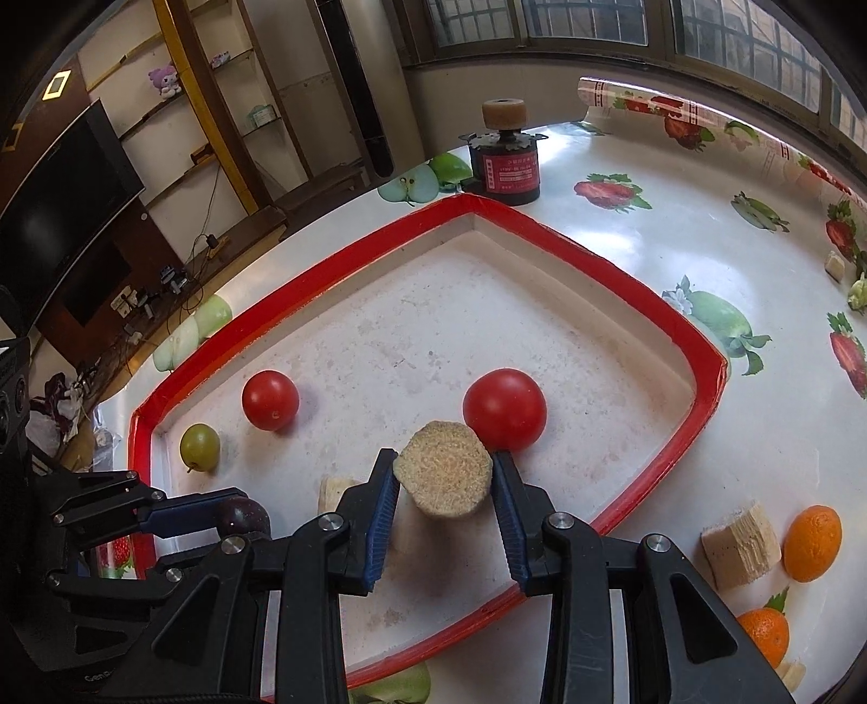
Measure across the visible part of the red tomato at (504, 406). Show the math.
True span ≈ 3.2 cm
Edges: (480, 377), (534, 442)
Apparent span = √((534 − 480)² + (442 − 377)²) = 85 px
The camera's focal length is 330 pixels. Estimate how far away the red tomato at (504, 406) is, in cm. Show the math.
Distance from the camera = focal length × true span / apparent span = 330 × 3.2 / 85 = 12.4 cm
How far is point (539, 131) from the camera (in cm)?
32.8
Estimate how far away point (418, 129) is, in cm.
164.2
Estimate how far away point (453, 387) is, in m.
0.16
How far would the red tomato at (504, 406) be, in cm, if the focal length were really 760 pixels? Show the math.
Distance from the camera = focal length × true span / apparent span = 760 × 3.2 / 85 = 28.6 cm
